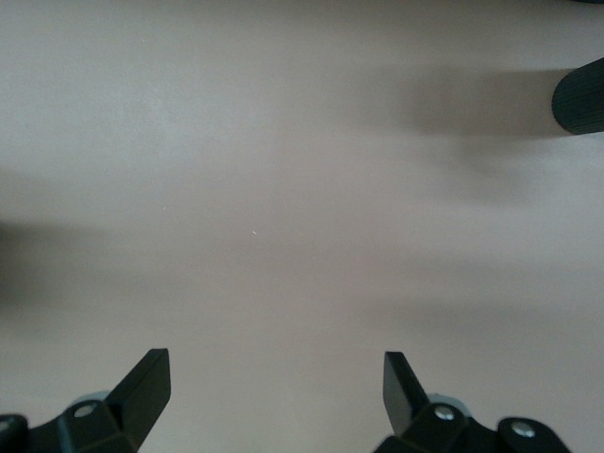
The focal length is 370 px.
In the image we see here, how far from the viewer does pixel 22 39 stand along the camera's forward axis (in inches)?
21.78

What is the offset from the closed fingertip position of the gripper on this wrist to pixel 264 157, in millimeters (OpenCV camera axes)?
(-50, -169, 402)

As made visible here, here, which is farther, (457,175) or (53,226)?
(53,226)

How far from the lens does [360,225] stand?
57.6 centimetres

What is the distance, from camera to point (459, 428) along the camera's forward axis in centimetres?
9.8

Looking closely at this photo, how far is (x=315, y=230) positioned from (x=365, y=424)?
0.350 m

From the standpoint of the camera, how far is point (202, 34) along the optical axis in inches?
21.32

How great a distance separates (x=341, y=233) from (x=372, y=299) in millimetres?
120

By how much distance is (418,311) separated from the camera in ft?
1.946

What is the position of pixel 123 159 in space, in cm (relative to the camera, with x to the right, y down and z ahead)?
(-28.7, -10.9, 57.5)

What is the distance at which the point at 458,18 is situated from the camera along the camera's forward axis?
0.524 metres

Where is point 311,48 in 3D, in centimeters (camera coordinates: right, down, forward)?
(1.1, -26.6, 53.8)

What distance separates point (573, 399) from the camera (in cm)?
60.5

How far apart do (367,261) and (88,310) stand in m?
0.478

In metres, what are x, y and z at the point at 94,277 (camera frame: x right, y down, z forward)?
(-0.351, 0.084, 0.608)

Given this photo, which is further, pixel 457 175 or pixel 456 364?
pixel 456 364

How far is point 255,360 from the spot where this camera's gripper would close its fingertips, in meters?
0.489

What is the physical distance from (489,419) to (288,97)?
0.627 meters

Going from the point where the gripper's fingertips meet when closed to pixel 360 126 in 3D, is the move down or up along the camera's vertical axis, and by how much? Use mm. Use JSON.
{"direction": "up", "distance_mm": 213}

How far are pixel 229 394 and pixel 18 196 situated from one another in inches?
18.97

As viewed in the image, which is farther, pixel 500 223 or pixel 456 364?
pixel 456 364

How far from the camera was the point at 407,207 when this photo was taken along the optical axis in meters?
0.568

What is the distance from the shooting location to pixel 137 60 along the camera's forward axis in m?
0.551

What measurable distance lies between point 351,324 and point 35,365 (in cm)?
55.9

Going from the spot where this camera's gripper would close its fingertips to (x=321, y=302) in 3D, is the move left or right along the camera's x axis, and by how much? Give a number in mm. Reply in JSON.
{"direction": "right", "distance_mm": 39}
